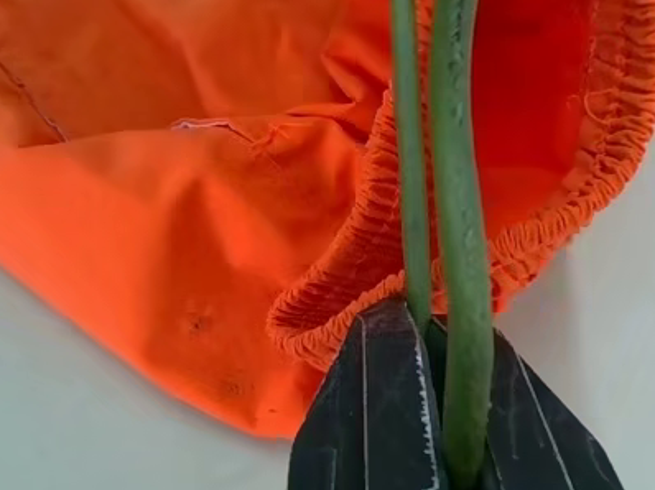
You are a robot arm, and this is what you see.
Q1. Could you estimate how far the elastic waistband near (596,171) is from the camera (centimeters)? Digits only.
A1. 10.3

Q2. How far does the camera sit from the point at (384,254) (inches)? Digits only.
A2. 4.1

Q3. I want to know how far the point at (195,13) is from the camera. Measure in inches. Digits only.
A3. 7.5

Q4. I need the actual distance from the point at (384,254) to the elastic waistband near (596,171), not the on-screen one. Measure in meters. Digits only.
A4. 0.037

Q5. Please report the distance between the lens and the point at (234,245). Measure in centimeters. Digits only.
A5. 15.0

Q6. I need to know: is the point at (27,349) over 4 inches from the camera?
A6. Yes

